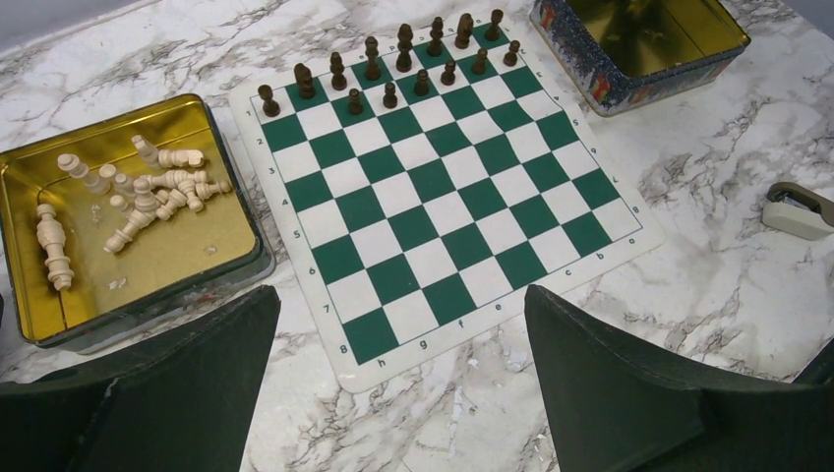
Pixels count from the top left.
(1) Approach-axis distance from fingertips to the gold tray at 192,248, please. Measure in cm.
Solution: 15.5 cm
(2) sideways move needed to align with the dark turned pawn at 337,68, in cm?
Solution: 7.4 cm left
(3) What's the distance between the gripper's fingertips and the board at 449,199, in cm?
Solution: 27.0 cm
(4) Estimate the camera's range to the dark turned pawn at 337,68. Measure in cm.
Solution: 42.6 cm
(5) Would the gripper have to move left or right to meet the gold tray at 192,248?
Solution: left
